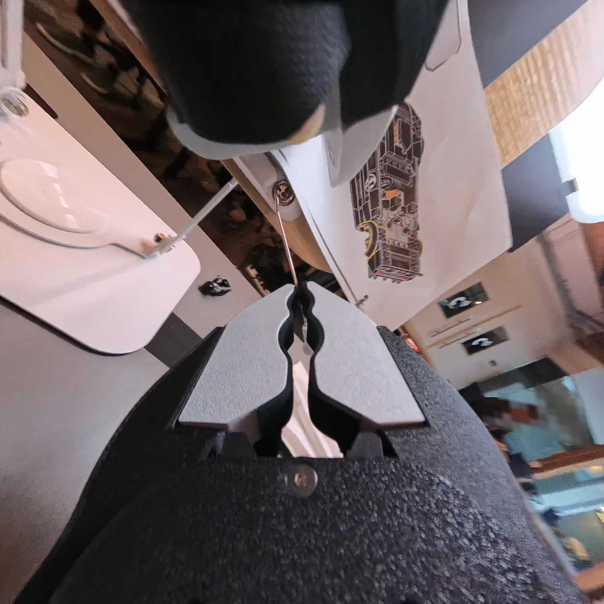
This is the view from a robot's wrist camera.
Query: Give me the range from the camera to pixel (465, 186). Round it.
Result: 0.15 m
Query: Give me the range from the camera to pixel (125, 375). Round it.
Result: 0.17 m
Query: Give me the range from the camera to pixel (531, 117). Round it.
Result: 0.15 m
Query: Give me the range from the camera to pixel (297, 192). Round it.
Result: 0.12 m
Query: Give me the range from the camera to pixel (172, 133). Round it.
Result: 2.01 m
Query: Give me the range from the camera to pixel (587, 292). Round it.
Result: 4.21 m
